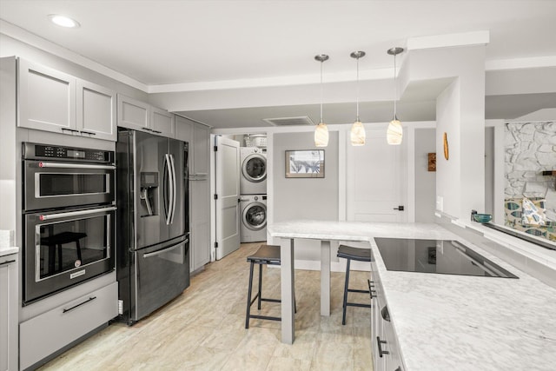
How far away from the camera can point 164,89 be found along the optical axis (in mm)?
3680

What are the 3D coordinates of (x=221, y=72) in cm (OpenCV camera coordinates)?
(-58, -114, 324)

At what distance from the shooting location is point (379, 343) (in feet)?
4.46

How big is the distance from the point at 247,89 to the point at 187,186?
1.23 metres

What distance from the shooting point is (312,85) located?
3.30 meters

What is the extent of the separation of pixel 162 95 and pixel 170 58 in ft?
2.98

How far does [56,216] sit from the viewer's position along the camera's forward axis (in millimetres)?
2189

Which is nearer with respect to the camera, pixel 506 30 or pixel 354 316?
pixel 506 30

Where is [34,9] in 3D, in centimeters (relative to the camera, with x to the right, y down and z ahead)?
(-155, -111, 204)

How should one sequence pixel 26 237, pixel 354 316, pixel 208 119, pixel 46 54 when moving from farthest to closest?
1. pixel 208 119
2. pixel 354 316
3. pixel 46 54
4. pixel 26 237

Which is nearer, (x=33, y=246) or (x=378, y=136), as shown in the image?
(x=33, y=246)

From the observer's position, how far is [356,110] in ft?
11.8

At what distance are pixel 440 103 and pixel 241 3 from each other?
194 centimetres

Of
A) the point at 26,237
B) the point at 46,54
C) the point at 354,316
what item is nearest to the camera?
the point at 26,237

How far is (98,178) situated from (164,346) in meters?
1.42

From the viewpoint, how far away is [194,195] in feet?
14.0

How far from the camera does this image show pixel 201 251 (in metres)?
4.36

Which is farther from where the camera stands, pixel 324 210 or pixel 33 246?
pixel 324 210

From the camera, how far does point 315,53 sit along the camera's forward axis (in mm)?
2746

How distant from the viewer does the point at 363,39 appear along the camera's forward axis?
247 cm

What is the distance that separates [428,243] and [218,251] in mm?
3663

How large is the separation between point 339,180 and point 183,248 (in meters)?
2.33

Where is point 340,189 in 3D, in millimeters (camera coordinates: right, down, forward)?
(885, 62, 4570)
